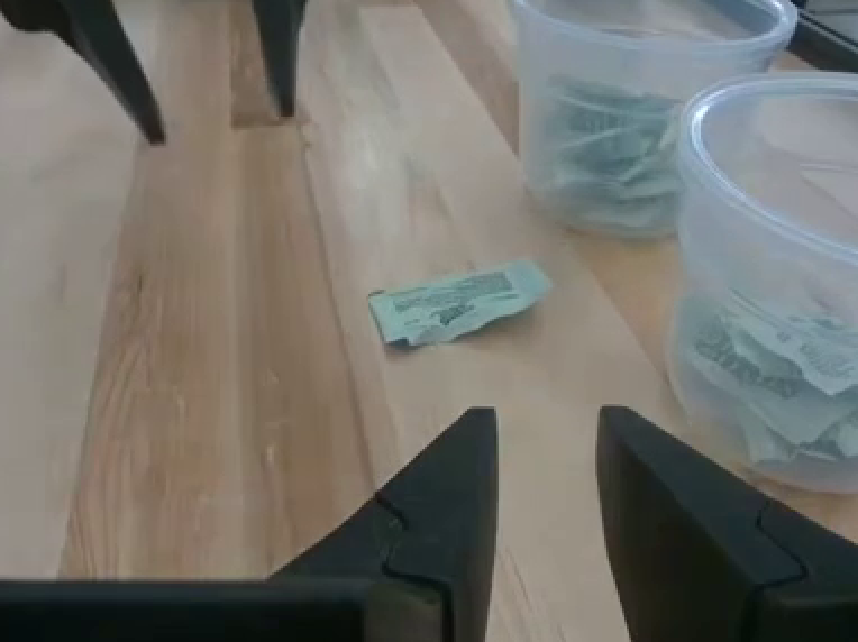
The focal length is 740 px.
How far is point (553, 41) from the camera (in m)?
0.254
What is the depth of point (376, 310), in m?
0.260
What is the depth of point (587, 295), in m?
0.277
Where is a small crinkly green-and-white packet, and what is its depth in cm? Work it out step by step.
Pixel: (434, 313)
Opposite edges: (378, 324), (549, 286)
Apparent span = √((549 - 378)² + (324 - 286)²) = 175 px
Actual span ≈ 6.7 cm
Distance = focal length × actual span / apparent span = 740 × 6.7 / 175 = 28.3 cm
